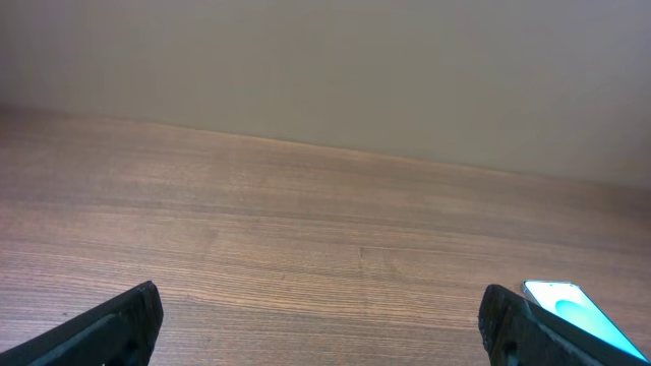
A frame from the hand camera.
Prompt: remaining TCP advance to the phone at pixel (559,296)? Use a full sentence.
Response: The approach depth from the fingertips to the phone at pixel (559,296) is about 19.3 centimetres.

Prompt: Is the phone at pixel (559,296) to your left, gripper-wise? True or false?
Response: False.

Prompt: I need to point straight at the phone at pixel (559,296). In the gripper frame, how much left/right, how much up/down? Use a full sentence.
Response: In the gripper's own frame, pointing the fingers straight at the phone at pixel (559,296) calls for a shift of 25.3 centimetres right and 19.2 centimetres down.

